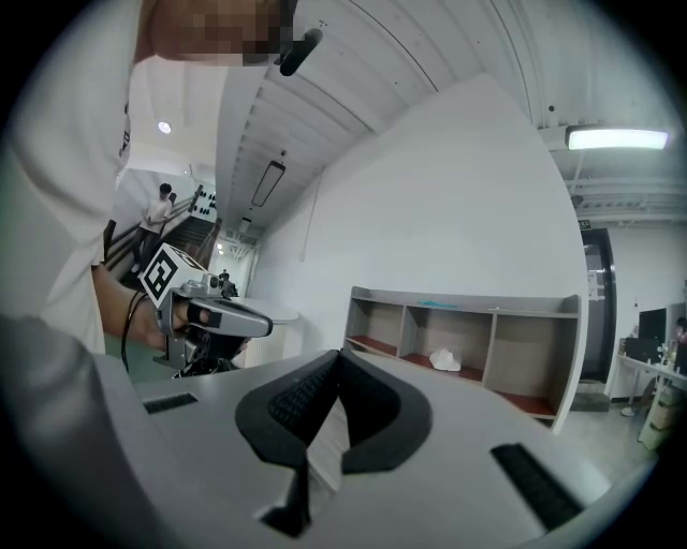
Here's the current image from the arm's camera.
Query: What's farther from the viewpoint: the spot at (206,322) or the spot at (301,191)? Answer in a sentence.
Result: It's the spot at (301,191).
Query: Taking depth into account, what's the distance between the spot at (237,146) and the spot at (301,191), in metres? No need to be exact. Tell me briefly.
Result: About 1.2 m apart.
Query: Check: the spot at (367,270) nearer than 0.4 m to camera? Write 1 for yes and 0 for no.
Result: 0
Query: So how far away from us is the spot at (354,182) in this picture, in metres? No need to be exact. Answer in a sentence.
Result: The camera is 1.3 m from the spot at (354,182).
